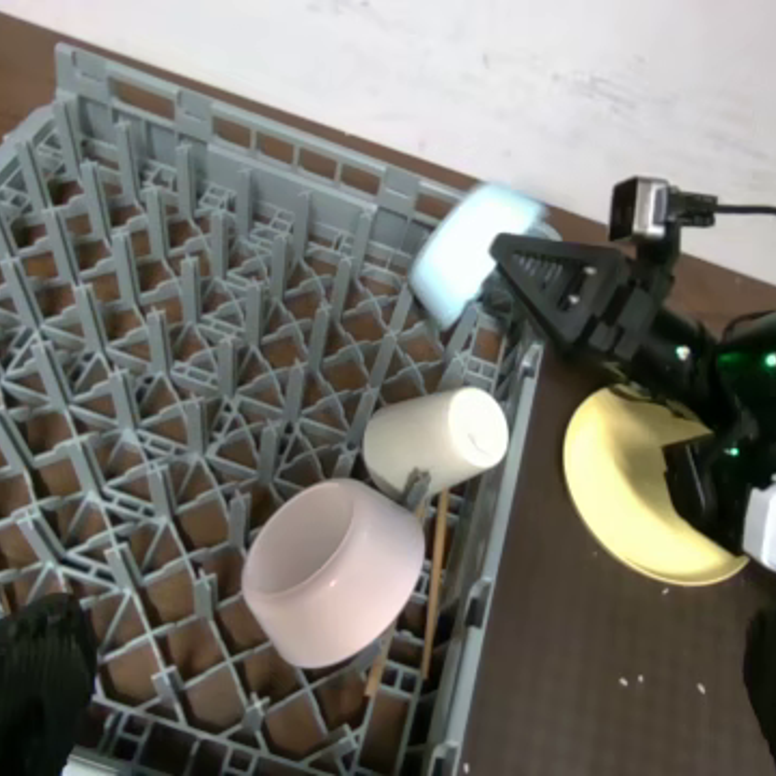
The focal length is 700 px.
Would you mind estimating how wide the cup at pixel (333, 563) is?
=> 10.7 cm
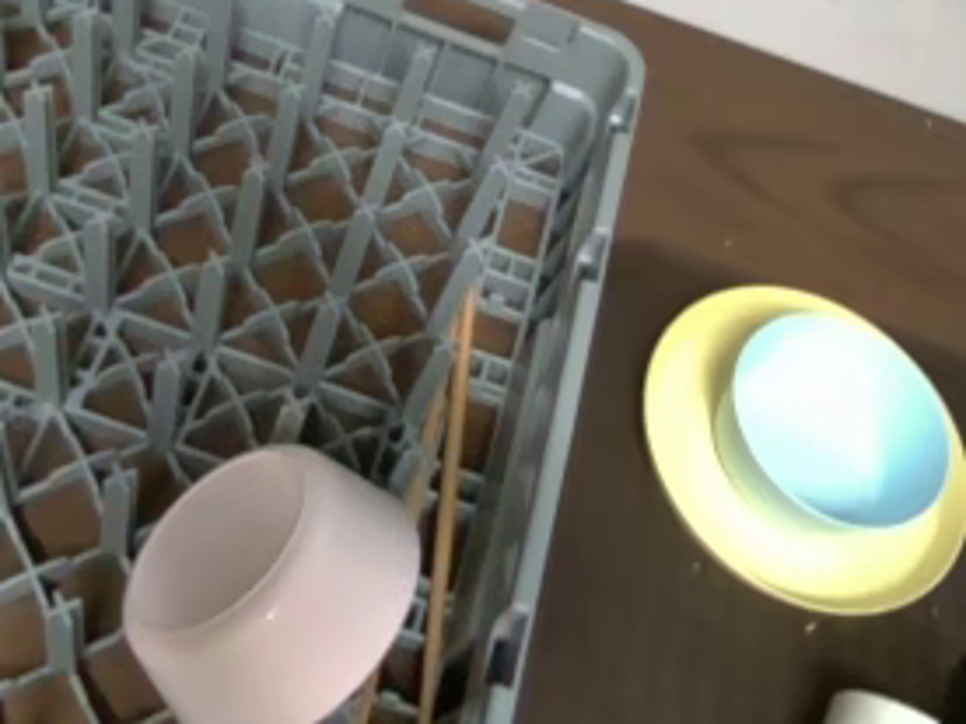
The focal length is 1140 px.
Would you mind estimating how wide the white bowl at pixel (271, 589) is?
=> 10.7 cm
